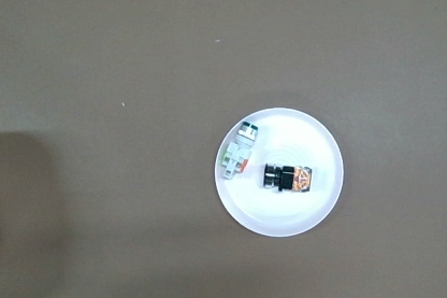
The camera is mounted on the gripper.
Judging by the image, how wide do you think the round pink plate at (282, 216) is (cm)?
My estimate is 18.7 cm.

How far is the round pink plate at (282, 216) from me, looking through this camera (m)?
Approximately 0.617 m.

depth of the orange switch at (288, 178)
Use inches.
Somewhere near 23.2 in.

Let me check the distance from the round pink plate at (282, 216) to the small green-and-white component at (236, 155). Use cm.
Roughly 11.5 cm in a straight line.

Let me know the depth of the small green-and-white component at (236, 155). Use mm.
579 mm.

